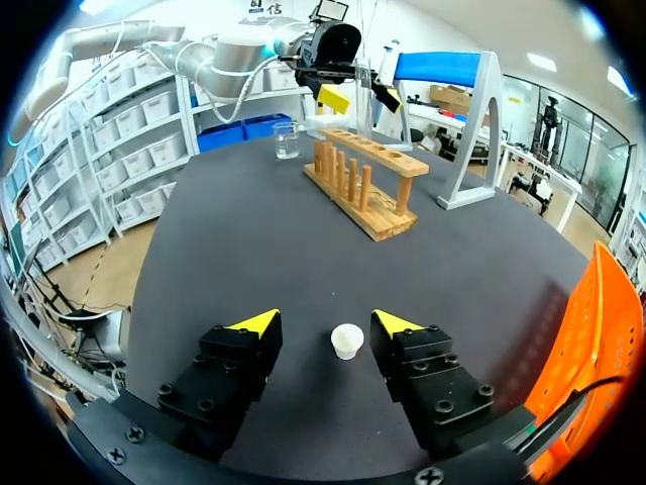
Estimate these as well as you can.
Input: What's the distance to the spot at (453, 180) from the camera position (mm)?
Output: 276 mm
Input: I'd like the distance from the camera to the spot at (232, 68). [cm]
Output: 28.1 cm
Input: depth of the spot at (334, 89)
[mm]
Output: 204 mm
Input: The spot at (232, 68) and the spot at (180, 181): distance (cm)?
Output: 31.2 cm
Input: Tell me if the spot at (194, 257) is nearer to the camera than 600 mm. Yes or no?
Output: yes
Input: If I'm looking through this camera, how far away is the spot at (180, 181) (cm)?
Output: 44.2 cm
